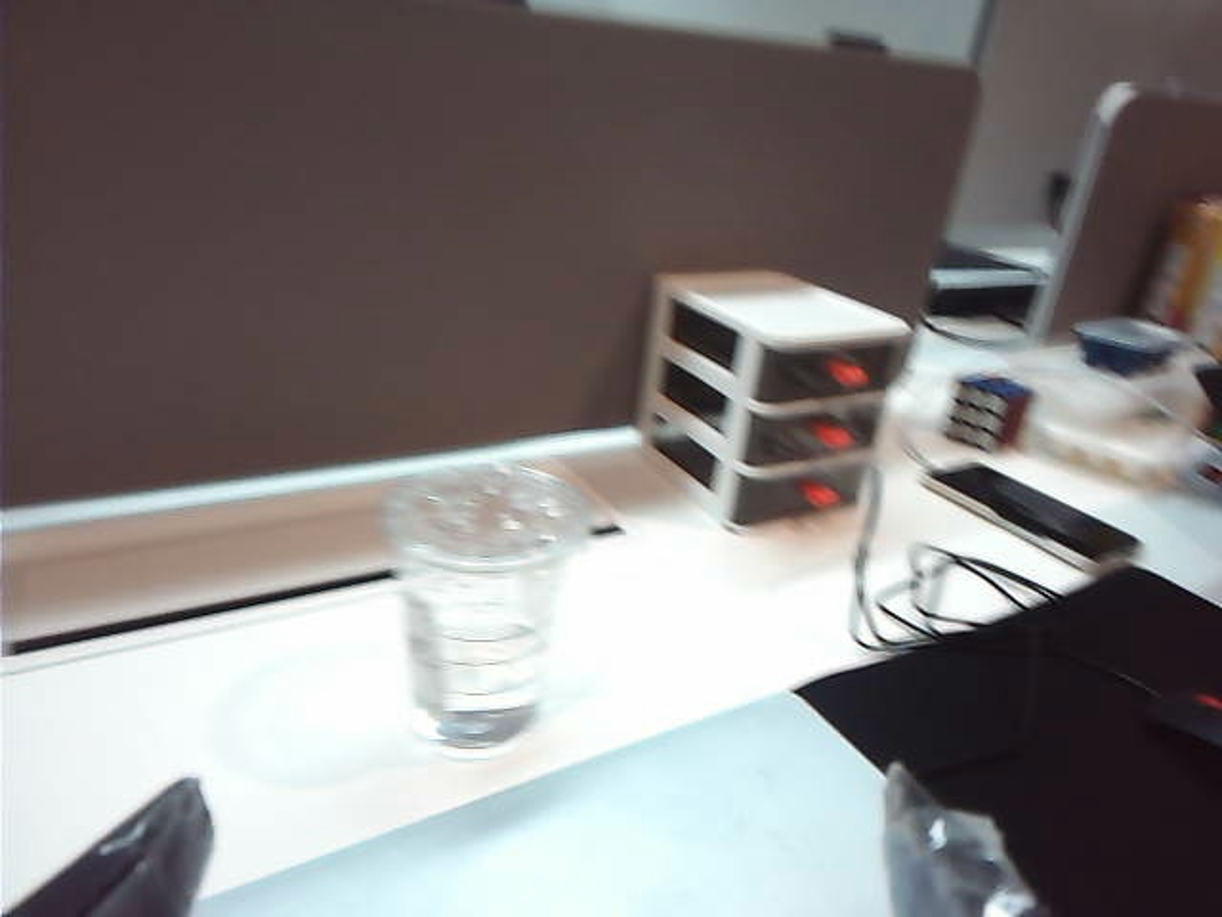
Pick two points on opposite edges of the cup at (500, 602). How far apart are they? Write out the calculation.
True size ≈ 13.1 cm
Endpoints: (480, 464), (520, 731)
Apparent size = √((520 - 480)² + (731 - 464)²) = 270 px
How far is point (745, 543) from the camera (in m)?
0.634
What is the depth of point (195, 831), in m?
0.088
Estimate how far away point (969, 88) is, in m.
0.773
